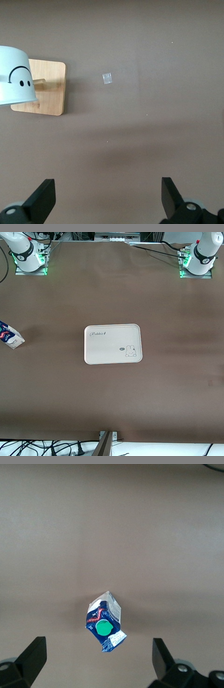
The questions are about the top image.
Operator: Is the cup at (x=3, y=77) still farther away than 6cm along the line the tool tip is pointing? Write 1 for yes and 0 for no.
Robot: 1
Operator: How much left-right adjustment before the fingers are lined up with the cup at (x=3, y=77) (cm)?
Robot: left: 16.6cm
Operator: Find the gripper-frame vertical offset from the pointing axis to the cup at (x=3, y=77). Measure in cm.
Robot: up: 10.8cm
